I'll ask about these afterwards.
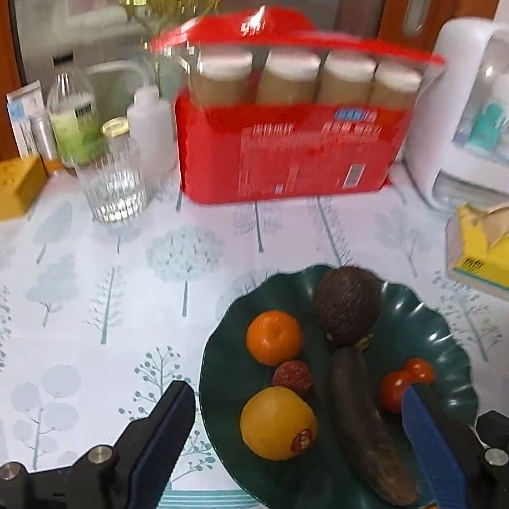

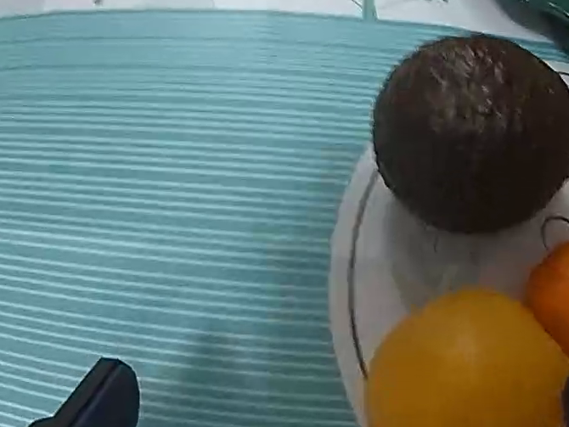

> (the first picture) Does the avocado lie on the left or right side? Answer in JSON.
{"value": "right"}
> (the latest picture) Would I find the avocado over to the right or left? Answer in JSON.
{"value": "right"}
